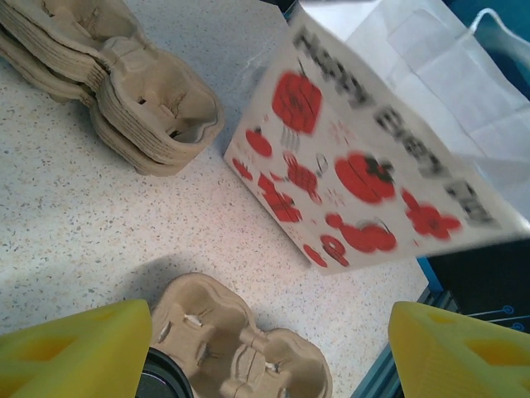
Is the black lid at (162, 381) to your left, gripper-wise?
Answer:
yes
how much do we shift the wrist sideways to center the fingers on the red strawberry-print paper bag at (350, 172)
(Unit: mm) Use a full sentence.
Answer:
The TCP must translate sideways to align with the red strawberry-print paper bag at (350, 172), by 68 mm right.
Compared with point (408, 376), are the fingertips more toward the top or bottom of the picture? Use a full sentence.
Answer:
The fingertips are closer to the top edge than point (408, 376).
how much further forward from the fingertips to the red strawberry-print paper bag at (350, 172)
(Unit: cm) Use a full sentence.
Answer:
Measured along the approach axis, the fingertips are short of the red strawberry-print paper bag at (350, 172) by 18.9 cm.
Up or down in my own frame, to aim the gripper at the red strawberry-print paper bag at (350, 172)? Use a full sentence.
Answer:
In gripper coordinates, the vertical direction toward the red strawberry-print paper bag at (350, 172) is down.
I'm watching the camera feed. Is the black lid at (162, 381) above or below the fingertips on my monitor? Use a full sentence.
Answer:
In the camera image, the black lid at (162, 381) is below the fingertips.
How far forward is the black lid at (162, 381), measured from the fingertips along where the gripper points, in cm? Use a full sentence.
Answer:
The approach depth from the fingertips to the black lid at (162, 381) is about 4.3 cm.
